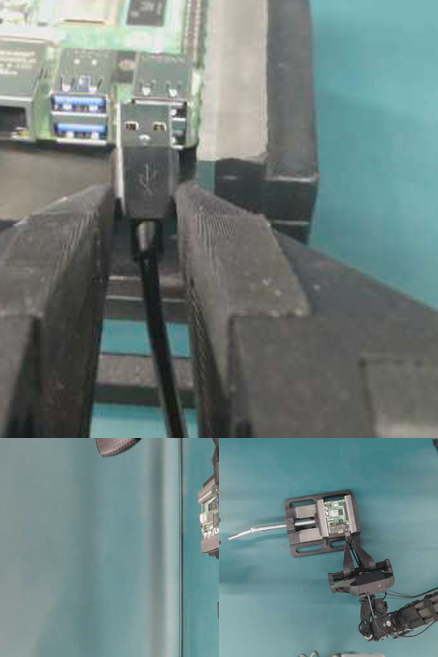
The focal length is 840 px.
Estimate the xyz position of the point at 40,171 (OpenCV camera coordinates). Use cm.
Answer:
(-5.1, -1.3, 23.7)

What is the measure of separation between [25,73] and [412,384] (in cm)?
14.9

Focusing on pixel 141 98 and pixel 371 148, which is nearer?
pixel 141 98

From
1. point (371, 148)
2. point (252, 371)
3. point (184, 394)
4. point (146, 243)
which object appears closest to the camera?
point (252, 371)

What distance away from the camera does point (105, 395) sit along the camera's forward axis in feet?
0.75

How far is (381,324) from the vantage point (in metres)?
0.09

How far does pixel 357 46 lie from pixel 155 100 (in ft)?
0.59

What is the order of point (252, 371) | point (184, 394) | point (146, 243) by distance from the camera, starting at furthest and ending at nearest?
point (184, 394) → point (146, 243) → point (252, 371)

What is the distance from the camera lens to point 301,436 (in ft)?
0.24

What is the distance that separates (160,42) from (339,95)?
0.11m

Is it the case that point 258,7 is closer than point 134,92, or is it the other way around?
point 134,92

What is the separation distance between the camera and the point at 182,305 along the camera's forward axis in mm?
245

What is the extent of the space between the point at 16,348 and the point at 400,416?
0.04m

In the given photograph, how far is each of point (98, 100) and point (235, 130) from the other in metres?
0.04

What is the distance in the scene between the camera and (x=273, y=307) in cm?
9.5

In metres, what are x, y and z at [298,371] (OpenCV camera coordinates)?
(0.008, 0.015, 0.083)

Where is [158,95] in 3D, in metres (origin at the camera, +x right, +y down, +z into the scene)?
(-0.014, -0.029, 0.199)

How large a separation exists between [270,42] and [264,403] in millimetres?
194

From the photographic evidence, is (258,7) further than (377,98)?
No

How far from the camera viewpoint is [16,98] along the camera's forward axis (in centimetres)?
19.7

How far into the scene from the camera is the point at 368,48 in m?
0.36

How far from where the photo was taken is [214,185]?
21.5 cm

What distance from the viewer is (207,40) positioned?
24.3cm
